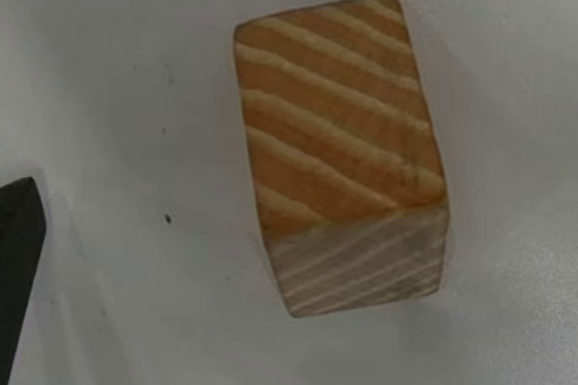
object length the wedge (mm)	47
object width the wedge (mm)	25
